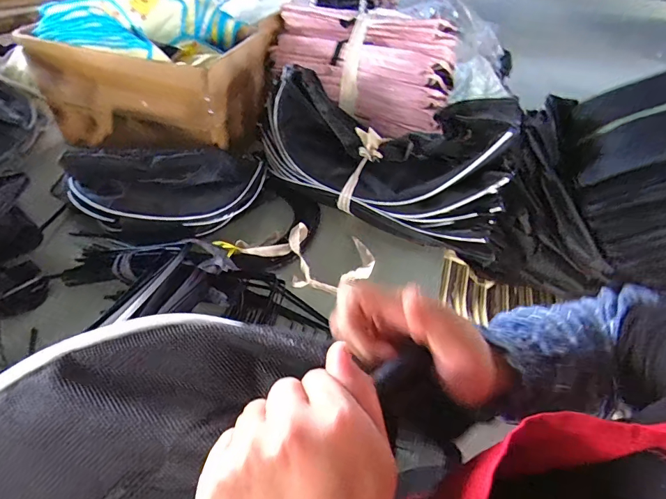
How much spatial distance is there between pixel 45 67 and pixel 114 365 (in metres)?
1.123

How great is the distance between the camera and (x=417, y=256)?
40.06 inches

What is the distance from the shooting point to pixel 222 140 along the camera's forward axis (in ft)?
3.511

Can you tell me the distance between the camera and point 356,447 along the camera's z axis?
0.609 feet

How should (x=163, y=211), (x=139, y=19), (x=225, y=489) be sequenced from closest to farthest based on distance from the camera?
(x=225, y=489)
(x=163, y=211)
(x=139, y=19)

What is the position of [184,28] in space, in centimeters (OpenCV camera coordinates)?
(-41.9, -62.3, 113.2)

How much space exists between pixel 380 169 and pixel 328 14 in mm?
638

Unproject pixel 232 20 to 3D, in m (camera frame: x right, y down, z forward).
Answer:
(-0.294, -0.672, 1.177)

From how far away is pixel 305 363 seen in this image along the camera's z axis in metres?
0.266

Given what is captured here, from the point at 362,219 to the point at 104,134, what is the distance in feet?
2.607

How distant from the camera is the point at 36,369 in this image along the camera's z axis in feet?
0.839

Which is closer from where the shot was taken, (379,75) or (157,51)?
(157,51)

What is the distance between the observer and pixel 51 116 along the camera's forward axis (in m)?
1.185

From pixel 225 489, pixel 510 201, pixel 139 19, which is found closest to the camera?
pixel 225 489

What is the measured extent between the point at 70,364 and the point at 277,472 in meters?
0.168

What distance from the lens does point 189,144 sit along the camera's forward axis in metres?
1.088

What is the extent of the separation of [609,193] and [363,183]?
2.002 ft

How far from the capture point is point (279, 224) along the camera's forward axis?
3.370 feet

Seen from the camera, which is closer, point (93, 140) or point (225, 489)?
point (225, 489)

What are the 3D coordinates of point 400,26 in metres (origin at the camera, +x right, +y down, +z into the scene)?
(0.196, -0.645, 1.161)

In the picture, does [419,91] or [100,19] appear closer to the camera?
[100,19]

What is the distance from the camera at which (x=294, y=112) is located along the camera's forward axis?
0.931 metres

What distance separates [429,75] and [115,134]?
903 millimetres
